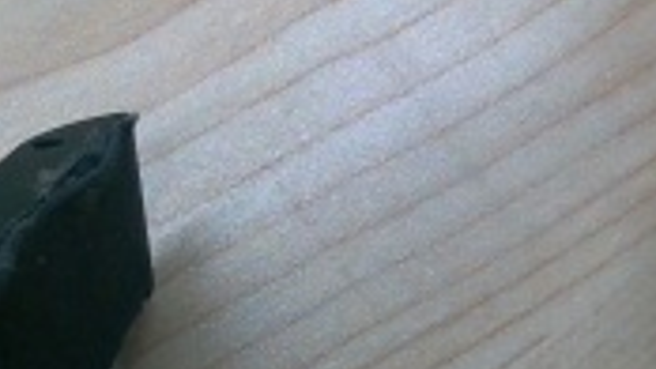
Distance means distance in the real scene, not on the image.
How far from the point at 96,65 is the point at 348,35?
0.035 m

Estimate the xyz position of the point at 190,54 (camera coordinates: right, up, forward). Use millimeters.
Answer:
(-19, 18, 117)

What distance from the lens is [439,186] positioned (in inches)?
4.16

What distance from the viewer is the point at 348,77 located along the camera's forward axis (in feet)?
0.372

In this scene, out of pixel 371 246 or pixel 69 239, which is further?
pixel 371 246

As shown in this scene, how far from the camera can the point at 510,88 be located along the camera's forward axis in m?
0.111

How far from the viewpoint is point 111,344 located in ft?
0.280

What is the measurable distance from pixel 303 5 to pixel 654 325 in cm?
6.5

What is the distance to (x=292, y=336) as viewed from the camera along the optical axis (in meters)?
0.099

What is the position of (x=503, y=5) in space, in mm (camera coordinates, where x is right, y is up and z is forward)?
(25, 26, 117)

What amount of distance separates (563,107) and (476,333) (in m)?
0.034

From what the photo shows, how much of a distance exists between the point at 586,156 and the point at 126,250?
5.9cm

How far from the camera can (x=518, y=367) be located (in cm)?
9.5

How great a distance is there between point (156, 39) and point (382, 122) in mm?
35

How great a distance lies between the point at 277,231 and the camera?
105 millimetres

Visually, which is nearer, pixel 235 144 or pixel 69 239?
pixel 69 239

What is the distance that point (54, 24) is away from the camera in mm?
121

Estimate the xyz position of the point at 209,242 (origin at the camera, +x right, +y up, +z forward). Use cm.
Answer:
(-1.5, -0.7, 10.5)

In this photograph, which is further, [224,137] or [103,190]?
[224,137]

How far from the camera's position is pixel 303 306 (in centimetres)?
10.0

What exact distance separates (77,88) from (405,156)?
4.6cm
